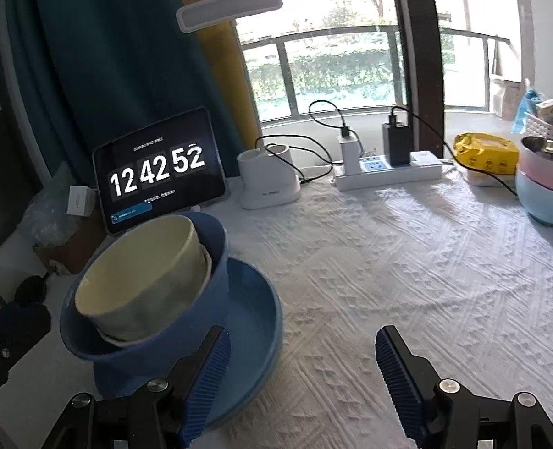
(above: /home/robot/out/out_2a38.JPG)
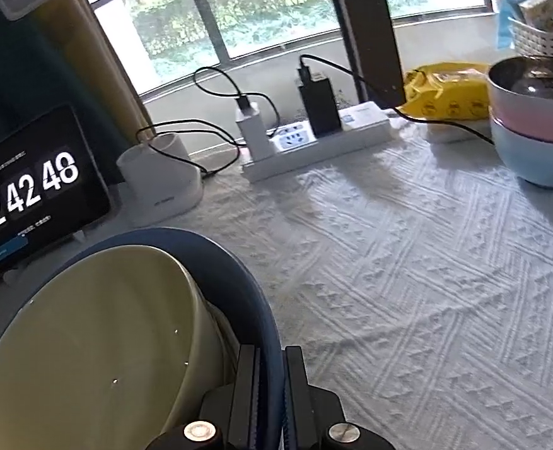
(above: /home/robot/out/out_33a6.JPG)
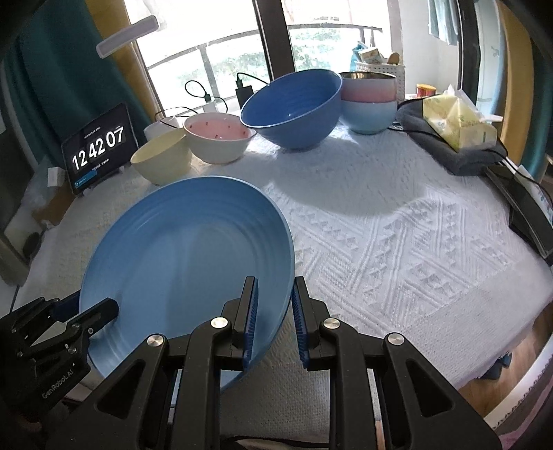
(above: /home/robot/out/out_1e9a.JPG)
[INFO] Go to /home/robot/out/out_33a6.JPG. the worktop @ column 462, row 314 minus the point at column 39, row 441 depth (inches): 4.7
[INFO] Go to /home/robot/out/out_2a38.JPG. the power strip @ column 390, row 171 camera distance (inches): 16.7
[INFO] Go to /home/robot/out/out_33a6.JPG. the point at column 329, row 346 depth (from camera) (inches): 10.4
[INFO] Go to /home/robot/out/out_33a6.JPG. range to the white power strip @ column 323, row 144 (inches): 17.7
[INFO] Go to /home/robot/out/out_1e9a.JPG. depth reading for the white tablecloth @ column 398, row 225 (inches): 7.3
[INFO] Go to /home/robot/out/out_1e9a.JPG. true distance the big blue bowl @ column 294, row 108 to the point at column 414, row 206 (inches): 10.3
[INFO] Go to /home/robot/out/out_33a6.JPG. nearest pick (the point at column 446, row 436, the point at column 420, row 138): point at column 446, row 436
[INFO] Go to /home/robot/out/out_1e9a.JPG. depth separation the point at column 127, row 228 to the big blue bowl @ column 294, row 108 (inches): 6.1
